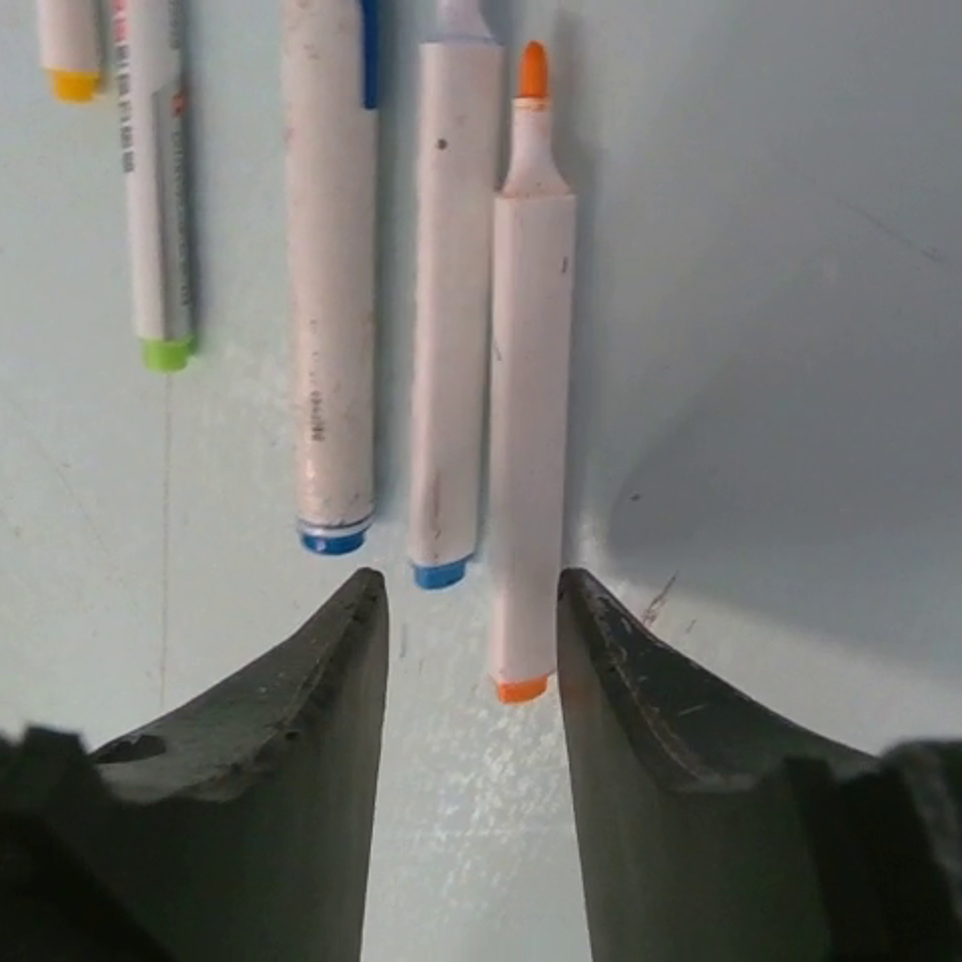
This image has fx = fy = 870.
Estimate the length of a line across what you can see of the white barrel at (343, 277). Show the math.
Real size ~ 1.4 cm
Edges: (291, 277), (373, 277)
Size in the image = 373 - 291 = 82 px
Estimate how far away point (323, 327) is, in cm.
14.6
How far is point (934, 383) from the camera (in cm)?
11.9
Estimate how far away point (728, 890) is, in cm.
5.4
